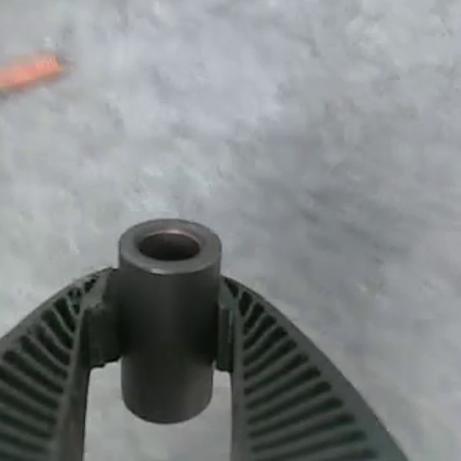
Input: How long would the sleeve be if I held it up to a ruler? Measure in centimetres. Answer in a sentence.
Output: The estimated length of the sleeve is 4 cm.
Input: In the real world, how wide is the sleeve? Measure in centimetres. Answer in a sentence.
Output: The sleeve measures 2 cm across.
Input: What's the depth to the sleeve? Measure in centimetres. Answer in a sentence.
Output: The camera sees the sleeve at a depth of 12 cm.
